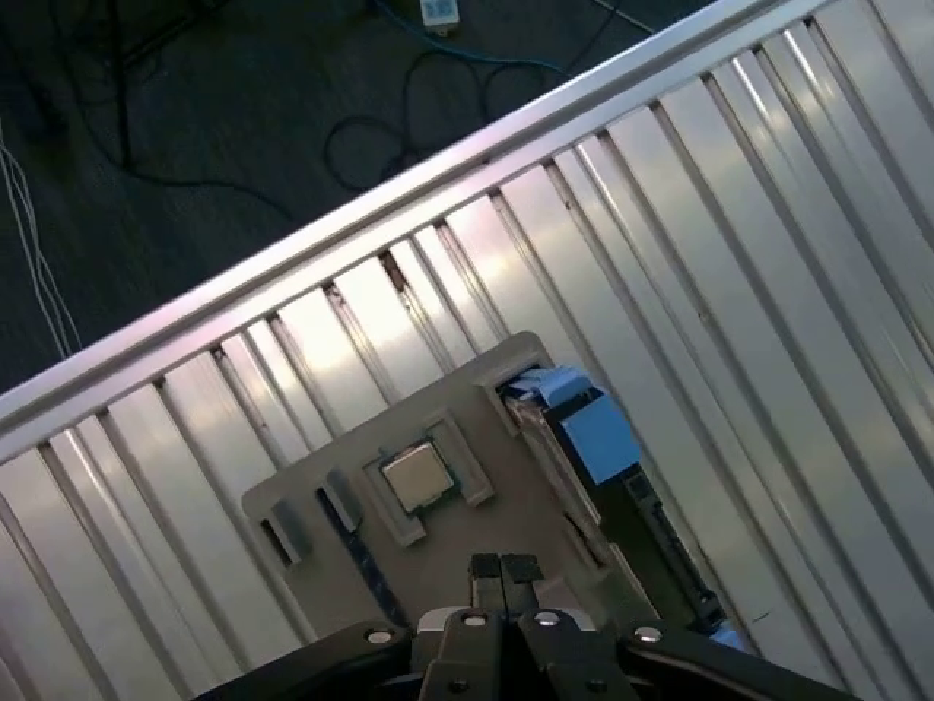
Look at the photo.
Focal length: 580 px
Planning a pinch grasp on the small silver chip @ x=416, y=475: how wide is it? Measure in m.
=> 0.033m
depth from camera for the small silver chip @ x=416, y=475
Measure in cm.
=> 34.1cm
